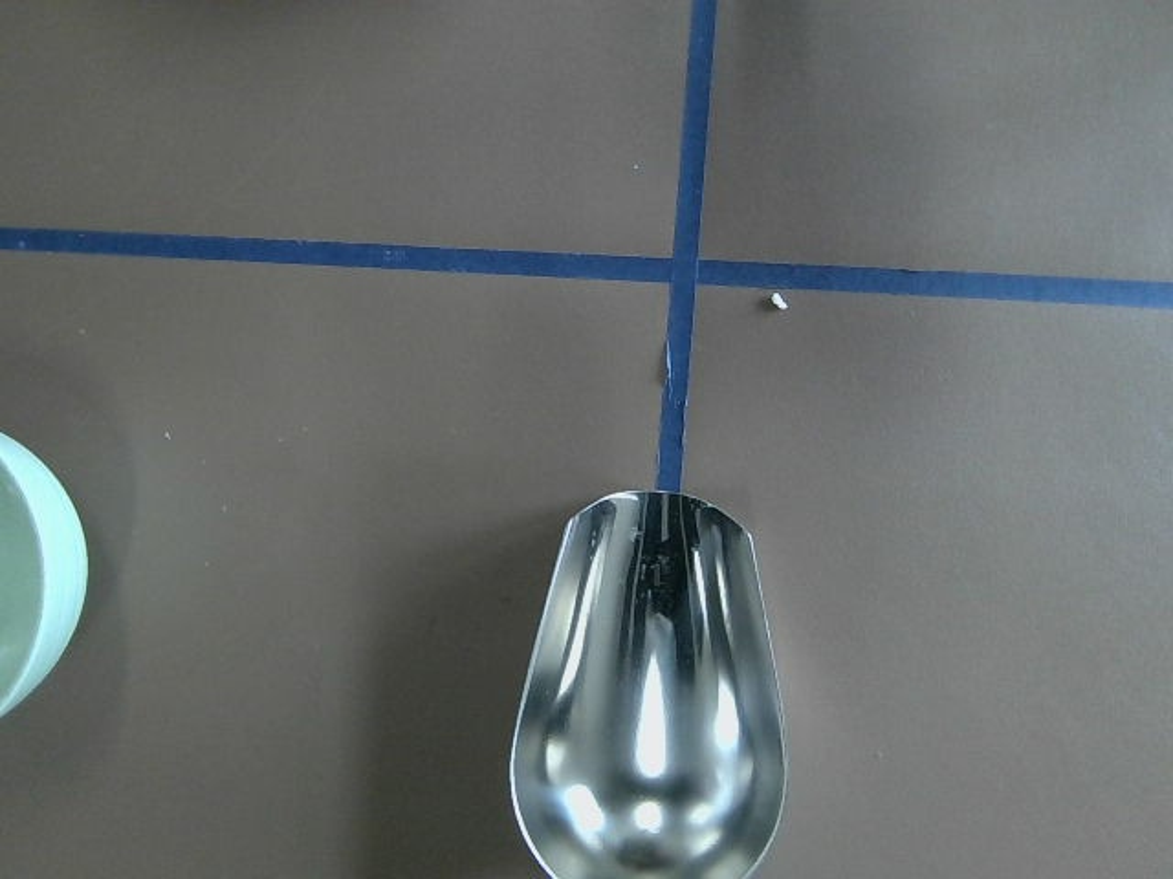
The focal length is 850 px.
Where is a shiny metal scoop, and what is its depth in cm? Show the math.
Position in the image: (649, 742)
Edges: (526, 684), (776, 684)
Size in the image = 776 - 526 = 250 px
Physical size: about 9.3 cm
Depth = focal length * physical size / size in the image = 850 * 9.3 / 250 = 31.6 cm
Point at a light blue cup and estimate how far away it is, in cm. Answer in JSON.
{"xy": [43, 541], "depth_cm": 33.7}
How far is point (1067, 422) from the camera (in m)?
0.328
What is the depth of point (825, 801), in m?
0.333
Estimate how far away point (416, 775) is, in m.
0.348
